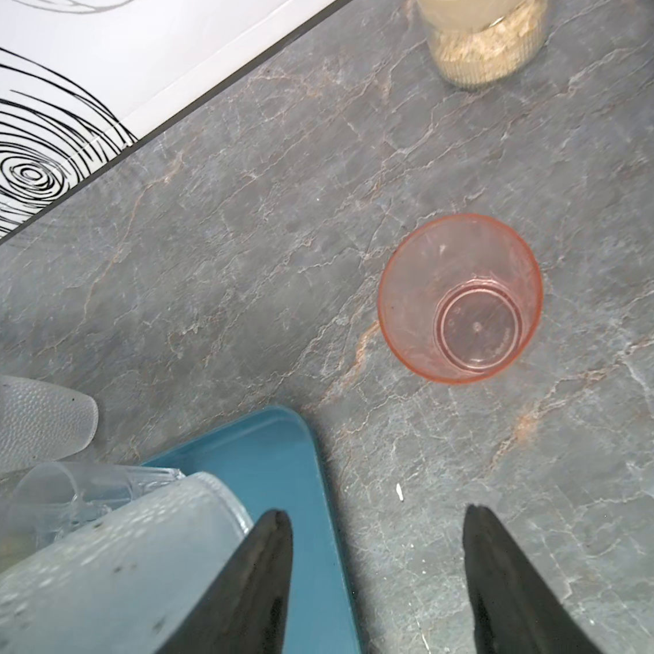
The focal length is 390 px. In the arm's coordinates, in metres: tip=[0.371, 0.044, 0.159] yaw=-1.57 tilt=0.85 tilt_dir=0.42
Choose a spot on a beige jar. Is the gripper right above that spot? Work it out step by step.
Beige jar: pixel (481, 0)
Where the gripper would land: (479, 468)
Error right in the picture ≈ 0.033 m
Error up in the picture ≈ 0.233 m
Picture right, in the arm's axes = (cos(yaw), sin(yaw)) = (cos(-1.57), sin(-1.57)) = (0.001, -1.000)
Picture up, in the arm's axes = (-sin(yaw), cos(yaw)) = (1.000, 0.001)
Move = error right × picture right + error up × picture up = 0.033 × (0.001, -1.000) + 0.233 × (1.000, 0.001) = (0.233, -0.033) m
Target = tip + move = (0.371, 0.044) + (0.233, -0.033) = (0.604, 0.011) m
Distance to move = √(0.233² + (-0.033)²) = 0.235 m
Lined up (within 0.02 m)? 0.235 ≥ 0.02, so no
